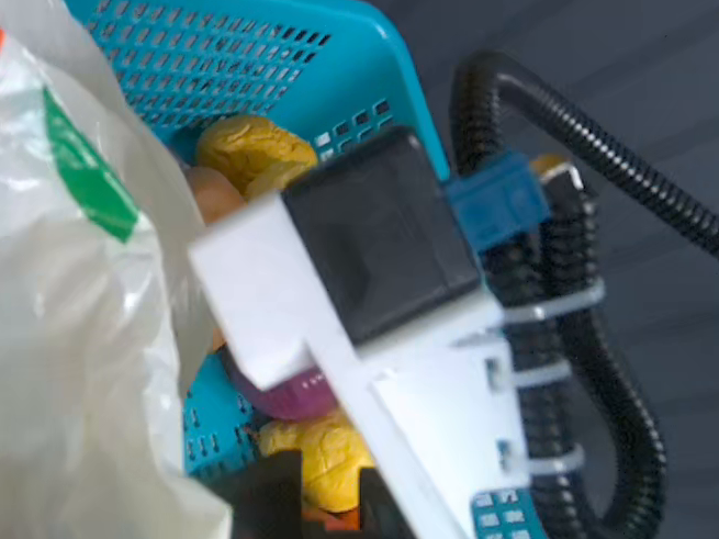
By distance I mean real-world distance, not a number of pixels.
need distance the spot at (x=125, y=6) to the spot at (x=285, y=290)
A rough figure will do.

around 10 inches

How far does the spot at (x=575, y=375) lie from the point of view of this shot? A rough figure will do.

around 6 inches

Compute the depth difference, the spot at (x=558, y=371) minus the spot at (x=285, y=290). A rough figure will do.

around 1 inch

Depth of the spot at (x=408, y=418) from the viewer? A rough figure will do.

around 6 inches

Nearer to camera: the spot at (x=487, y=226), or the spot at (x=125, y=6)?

the spot at (x=487, y=226)

